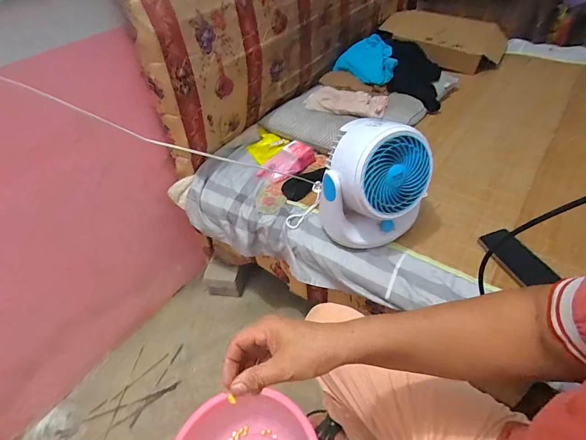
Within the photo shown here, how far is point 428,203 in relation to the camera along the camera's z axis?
89.0 centimetres

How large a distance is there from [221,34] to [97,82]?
334 millimetres

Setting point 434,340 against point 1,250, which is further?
point 1,250

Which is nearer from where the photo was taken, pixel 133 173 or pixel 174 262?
pixel 133 173

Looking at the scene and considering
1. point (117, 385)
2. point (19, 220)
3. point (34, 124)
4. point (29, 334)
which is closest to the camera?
point (34, 124)

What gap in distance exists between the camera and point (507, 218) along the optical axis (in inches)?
32.70

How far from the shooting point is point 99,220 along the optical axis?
0.89 metres

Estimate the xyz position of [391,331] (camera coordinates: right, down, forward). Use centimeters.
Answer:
(10.2, 11.5, 35.7)

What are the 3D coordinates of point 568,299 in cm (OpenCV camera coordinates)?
(25.3, 7.3, 31.8)

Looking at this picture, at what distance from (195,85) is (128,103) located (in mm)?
162

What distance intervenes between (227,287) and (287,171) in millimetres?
437

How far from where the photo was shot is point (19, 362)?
0.88 m

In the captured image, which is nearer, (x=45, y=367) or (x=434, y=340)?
(x=434, y=340)

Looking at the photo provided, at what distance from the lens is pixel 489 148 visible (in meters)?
1.04

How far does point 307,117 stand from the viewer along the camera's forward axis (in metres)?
1.11

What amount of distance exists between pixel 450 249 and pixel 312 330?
0.55 m

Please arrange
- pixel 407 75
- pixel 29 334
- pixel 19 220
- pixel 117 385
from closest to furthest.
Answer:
pixel 19 220
pixel 29 334
pixel 117 385
pixel 407 75

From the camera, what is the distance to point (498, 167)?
968mm

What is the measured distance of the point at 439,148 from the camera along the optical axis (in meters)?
1.04

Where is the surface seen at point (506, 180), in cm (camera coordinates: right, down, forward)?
(57.1, -10.4, 92.6)

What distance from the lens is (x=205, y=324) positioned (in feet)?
3.59

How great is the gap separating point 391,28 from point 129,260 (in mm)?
1488

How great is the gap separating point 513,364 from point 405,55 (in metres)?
1.17
